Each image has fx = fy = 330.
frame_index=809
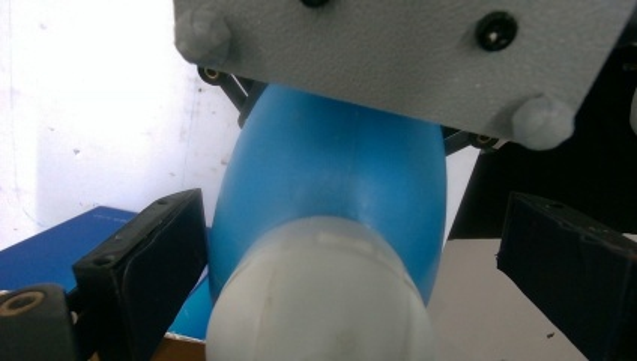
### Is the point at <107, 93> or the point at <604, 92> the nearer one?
the point at <107, 93>

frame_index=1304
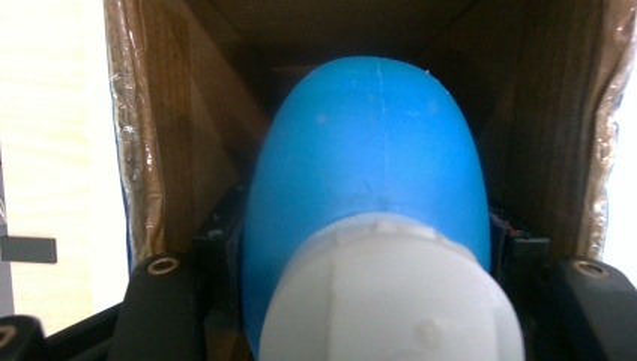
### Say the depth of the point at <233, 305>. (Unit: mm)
77 millimetres

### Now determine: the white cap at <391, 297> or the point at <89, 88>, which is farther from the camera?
the point at <89, 88>

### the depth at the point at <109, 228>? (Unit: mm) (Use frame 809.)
309 millimetres

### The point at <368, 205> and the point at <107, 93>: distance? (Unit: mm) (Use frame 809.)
355 millimetres

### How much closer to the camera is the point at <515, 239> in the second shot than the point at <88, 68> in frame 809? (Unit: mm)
250 millimetres

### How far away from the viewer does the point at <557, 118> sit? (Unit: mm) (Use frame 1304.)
64 millimetres

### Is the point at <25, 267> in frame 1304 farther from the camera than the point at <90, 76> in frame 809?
no

